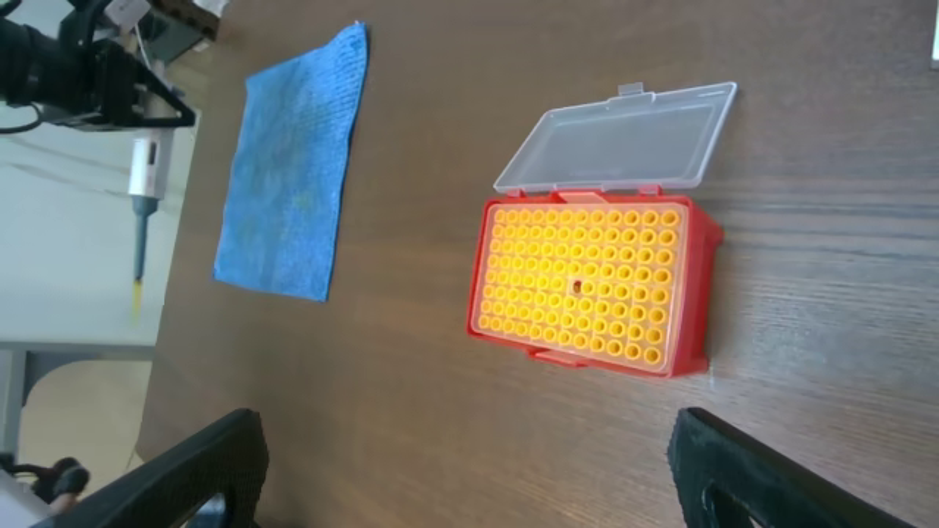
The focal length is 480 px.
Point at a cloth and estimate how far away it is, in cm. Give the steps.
Pixel: (275, 254)
Edges: (269, 290), (310, 52)
Size in the image = sqrt((310 - 269)^2 + (290 - 52)^2) = 242 px
True size: about 30.2 cm
Depth = focal length * true size / size in the image = 480 * 30.2 / 242 = 59.9 cm
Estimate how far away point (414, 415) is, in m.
0.392
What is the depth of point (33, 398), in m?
1.443
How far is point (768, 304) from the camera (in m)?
0.240
